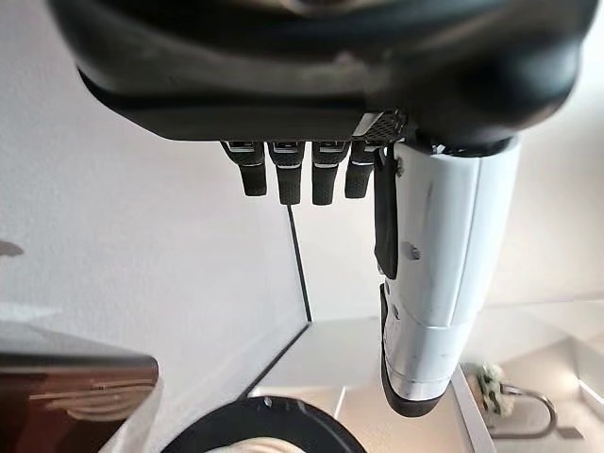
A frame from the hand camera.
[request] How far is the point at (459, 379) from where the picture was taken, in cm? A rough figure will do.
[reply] 81
